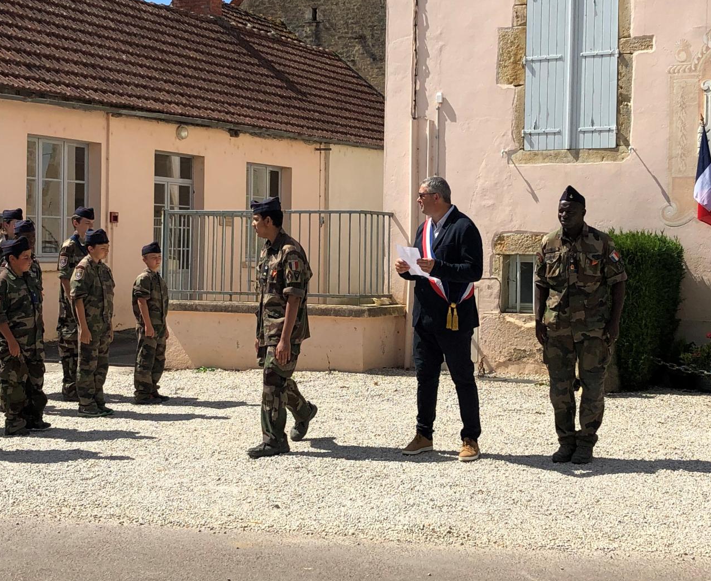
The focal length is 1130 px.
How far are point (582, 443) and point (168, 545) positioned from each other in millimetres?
3167

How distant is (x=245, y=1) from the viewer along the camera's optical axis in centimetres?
2839

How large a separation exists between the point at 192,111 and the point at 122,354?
4.59 metres

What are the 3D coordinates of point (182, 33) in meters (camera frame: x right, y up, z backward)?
(-3.11, 4.62, -20.24)

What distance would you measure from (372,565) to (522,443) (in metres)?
3.31

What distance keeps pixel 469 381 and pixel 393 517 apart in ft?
5.43

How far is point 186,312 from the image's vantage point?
44.0ft

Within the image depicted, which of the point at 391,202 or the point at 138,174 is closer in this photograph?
the point at 391,202

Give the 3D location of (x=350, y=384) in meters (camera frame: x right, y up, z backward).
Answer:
(-0.05, -0.98, -11.82)

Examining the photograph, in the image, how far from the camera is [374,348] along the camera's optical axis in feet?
42.1

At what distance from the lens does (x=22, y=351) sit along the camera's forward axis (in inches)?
362

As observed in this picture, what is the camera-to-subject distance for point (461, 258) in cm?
758

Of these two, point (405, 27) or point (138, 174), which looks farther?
point (138, 174)

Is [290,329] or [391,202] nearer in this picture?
[290,329]

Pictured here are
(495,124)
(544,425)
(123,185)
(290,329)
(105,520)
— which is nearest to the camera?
(105,520)

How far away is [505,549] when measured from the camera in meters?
5.74

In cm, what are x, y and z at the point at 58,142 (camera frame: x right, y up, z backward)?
(-420, 209, -1593)

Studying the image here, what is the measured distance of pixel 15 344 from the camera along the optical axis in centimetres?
907

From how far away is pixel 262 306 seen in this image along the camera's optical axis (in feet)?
26.4

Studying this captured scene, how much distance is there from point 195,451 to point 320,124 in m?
13.4

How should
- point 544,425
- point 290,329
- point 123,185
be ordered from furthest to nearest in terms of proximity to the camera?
1. point 123,185
2. point 544,425
3. point 290,329

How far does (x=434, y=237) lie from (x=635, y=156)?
482 centimetres

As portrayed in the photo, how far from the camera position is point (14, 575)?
5219mm
